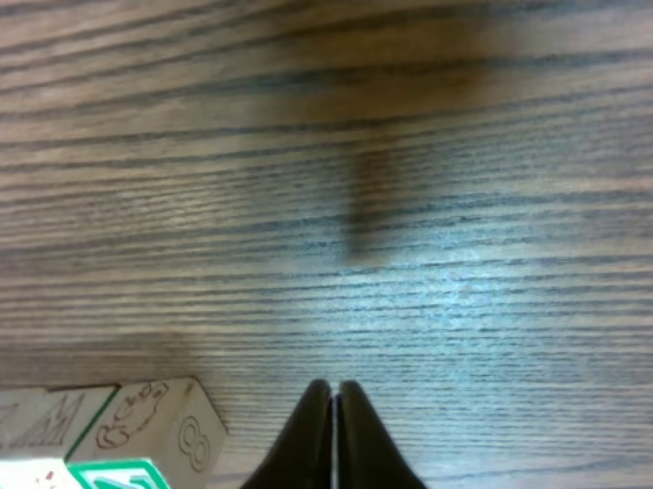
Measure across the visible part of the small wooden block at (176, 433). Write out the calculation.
Real size ≈ 4.2 cm
Endpoints: (87, 433), (225, 433)
Size in the image = 225 - 87 = 138 px
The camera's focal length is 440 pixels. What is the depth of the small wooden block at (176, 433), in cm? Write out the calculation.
Depth = focal length · real size / size in the image = 440 · 4.2 / 138 = 13.4 cm
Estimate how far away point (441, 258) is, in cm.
11.0
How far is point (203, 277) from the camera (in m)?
0.12
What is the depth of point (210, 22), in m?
0.09
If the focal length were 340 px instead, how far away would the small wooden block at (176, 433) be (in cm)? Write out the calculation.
Depth = focal length · real size / size in the image = 340 · 4.2 / 138 = 10.3 cm
